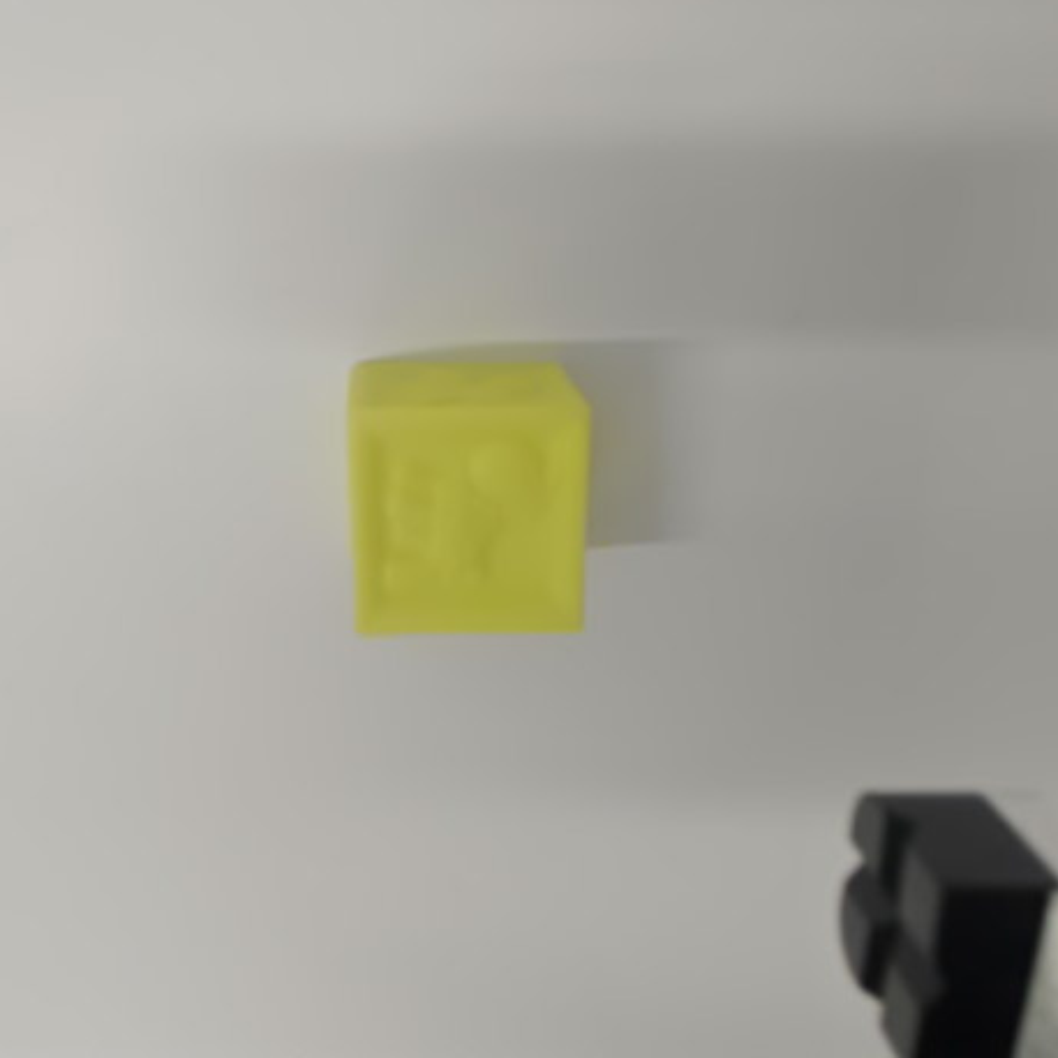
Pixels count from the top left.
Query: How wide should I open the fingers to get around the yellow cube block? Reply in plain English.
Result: It measures about 5.2 cm.
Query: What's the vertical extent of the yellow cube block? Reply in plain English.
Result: It stands 5.3 cm high.
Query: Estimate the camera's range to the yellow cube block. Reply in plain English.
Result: Roughly 26.1 cm.
